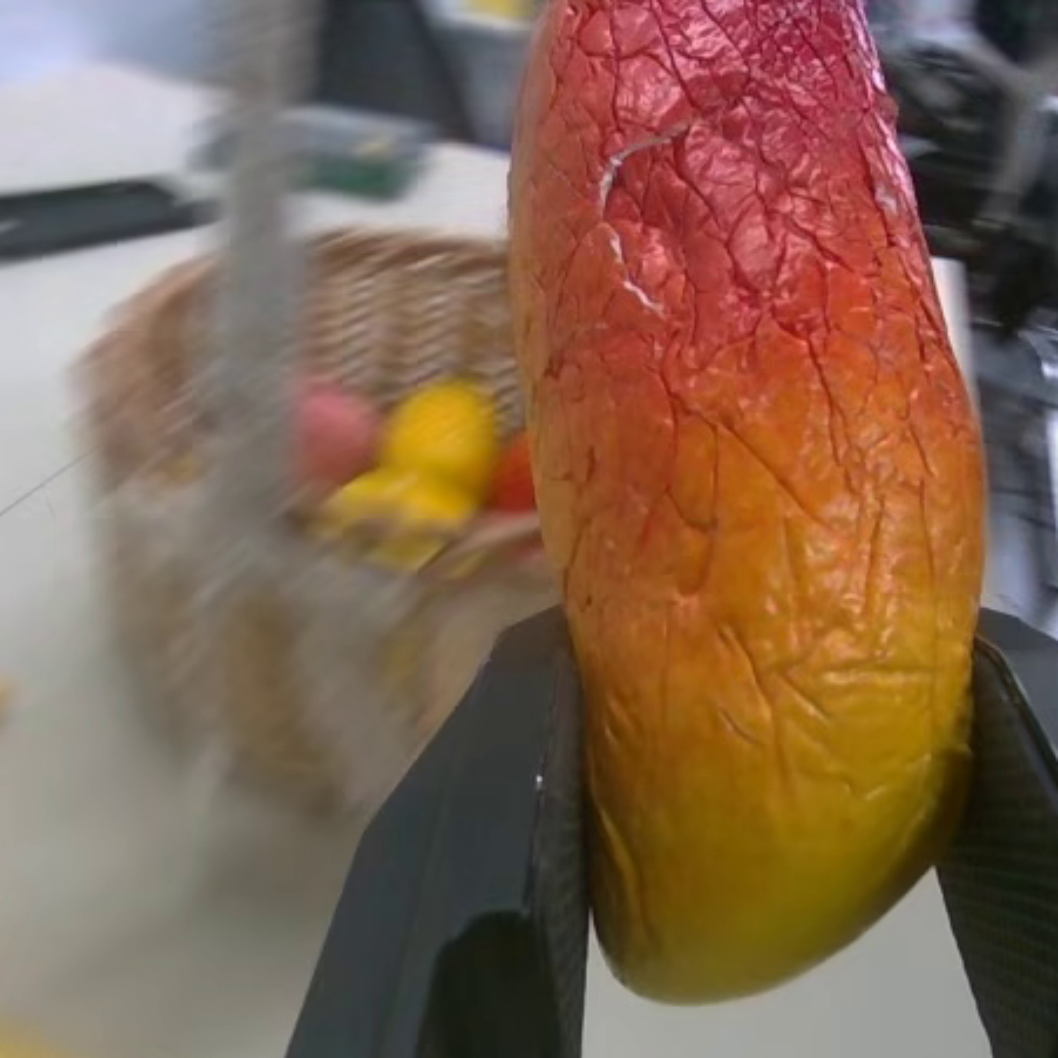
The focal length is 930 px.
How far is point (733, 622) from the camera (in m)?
0.07
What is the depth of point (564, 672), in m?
0.07
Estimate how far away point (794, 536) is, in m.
0.07
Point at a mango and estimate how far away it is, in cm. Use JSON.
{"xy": [747, 489], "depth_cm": 6.9}
